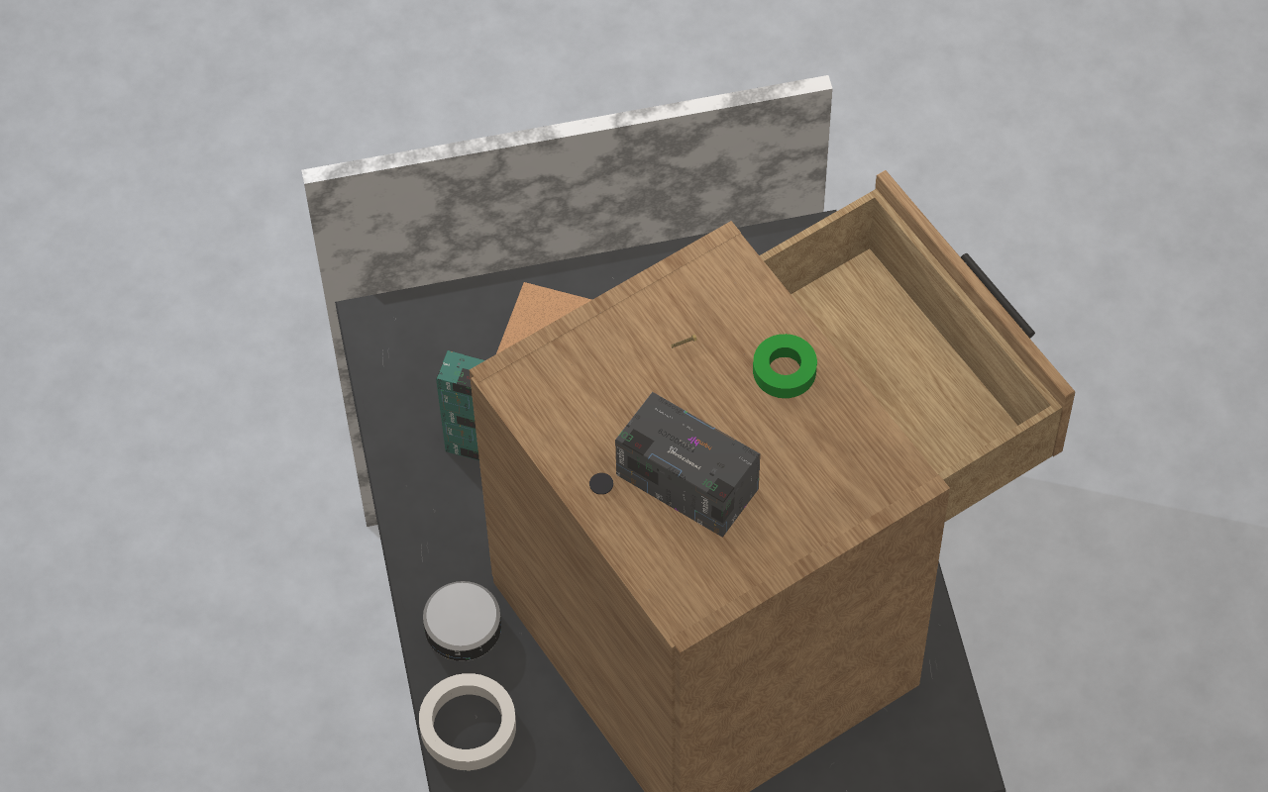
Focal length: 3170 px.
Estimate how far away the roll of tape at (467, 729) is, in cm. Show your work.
Real span: about 11.0 cm
Opposite edges: (467, 673), (467, 769)
Apparent span = 769 - 673 = 96 px
Distance from the camera = focal length * real span / apparent span = 3170 * 11.0 / 96 = 363.2 cm
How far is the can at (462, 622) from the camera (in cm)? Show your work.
Real span: about 9.0 cm
Opposite edges: (462, 581), (462, 660)
Apparent span = 660 - 581 = 79 px
Distance from the camera = focal length * real span / apparent span = 3170 * 9.0 / 79 = 361.1 cm
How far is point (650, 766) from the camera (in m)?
3.330
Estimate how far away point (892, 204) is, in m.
3.295
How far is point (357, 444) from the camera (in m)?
4.195
